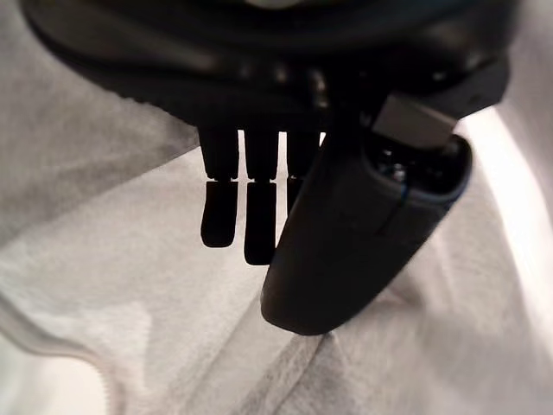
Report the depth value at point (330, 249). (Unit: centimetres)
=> 6.9 cm
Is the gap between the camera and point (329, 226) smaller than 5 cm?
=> Nope
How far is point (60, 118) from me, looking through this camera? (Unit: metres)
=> 0.178 m
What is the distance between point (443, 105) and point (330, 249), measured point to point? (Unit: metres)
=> 0.040 m
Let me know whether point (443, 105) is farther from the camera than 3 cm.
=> Yep
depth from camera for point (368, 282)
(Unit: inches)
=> 3.0 in
